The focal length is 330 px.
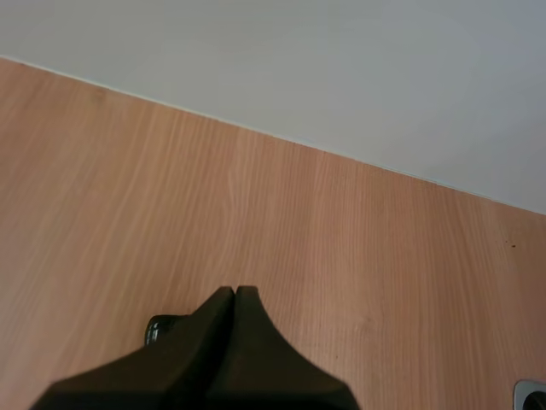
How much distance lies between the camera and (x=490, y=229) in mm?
358

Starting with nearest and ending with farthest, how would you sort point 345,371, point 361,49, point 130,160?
point 361,49 → point 345,371 → point 130,160

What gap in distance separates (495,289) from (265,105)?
0.289 metres

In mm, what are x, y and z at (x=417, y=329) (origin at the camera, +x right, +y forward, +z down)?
(126, 289, 106)

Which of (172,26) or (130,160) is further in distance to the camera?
(130,160)

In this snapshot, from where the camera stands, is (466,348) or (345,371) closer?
(345,371)

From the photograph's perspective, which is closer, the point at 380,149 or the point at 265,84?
the point at 265,84

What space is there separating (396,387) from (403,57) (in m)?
0.254

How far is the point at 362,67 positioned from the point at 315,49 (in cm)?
3.8

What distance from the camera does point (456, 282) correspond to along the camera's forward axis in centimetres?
31.9

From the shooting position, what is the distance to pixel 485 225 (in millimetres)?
359

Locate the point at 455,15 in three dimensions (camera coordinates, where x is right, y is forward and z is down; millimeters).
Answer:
(112, 204, -120)

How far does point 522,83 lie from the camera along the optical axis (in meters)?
0.242

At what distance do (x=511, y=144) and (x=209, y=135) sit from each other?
0.915 ft

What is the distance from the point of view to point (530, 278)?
346mm

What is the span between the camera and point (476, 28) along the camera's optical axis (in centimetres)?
21.0

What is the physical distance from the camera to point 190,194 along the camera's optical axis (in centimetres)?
28.4

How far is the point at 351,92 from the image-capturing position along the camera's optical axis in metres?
0.269

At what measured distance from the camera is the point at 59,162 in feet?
0.870

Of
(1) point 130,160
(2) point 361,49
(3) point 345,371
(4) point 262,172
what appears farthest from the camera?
(4) point 262,172

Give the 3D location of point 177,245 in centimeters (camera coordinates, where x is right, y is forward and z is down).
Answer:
(-7.8, 26.4, 3.0)

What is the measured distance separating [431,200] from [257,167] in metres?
0.191

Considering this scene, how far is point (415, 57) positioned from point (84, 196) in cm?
27.0
